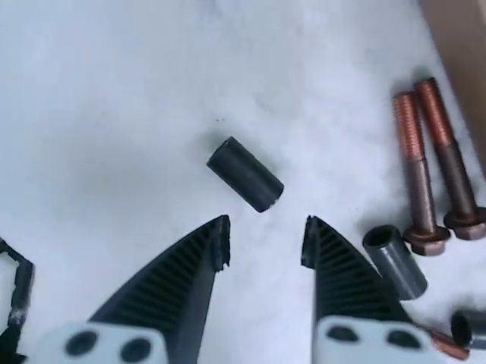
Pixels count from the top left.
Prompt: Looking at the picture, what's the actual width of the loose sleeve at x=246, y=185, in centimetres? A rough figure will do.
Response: 2

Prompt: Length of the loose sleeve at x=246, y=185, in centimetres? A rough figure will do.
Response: 4

